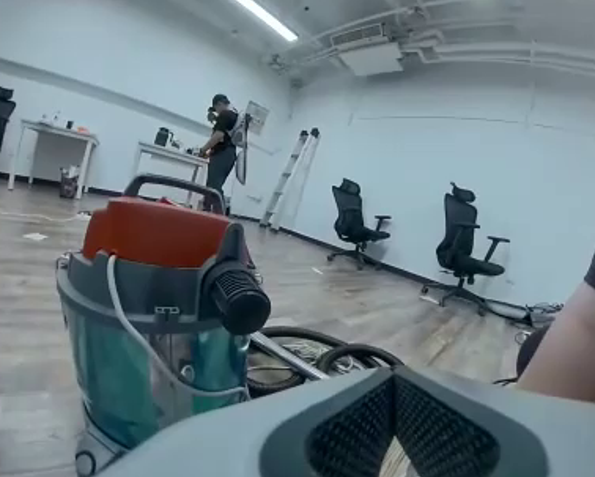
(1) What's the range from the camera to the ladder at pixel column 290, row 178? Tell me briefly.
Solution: Maybe 4.04 meters.
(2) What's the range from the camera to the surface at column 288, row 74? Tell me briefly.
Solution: Maybe 4.37 meters.
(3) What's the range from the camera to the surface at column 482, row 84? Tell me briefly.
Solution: Maybe 1.97 meters.
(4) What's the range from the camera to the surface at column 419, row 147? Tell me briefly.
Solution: Maybe 2.53 meters.
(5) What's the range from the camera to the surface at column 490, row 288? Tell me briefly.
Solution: Maybe 1.77 meters.
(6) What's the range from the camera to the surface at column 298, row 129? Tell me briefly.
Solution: Maybe 4.34 meters.
